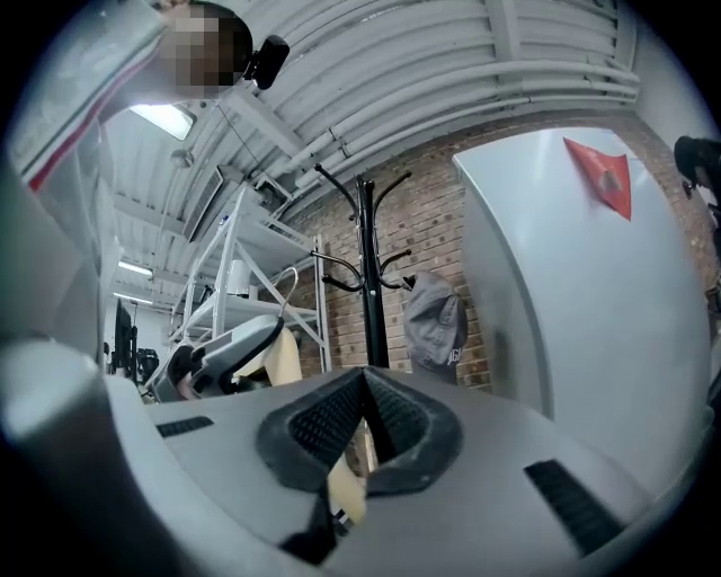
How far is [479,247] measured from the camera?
1.197 feet

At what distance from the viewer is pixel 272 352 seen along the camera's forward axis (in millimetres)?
143

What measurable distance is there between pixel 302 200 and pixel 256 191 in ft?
1.632

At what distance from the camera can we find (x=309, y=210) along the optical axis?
1589 mm

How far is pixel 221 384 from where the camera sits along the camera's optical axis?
123 millimetres

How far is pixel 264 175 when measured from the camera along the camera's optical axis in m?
1.212

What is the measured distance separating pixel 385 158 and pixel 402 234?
809mm

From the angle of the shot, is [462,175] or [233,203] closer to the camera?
[462,175]

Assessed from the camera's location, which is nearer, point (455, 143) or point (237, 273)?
point (237, 273)

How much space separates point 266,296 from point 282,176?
121.3cm

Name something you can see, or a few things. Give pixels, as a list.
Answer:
- hanger [348, 490]

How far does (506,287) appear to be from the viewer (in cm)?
26.5

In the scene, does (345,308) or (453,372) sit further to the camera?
(345,308)

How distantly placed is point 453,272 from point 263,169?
2.027 metres

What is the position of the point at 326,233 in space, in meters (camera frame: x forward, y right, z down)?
(1.365, -0.287, -0.435)

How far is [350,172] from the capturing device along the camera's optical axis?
1390 mm

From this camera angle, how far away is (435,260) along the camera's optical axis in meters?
0.869

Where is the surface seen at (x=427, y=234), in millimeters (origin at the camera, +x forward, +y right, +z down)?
(923, 384, -296)
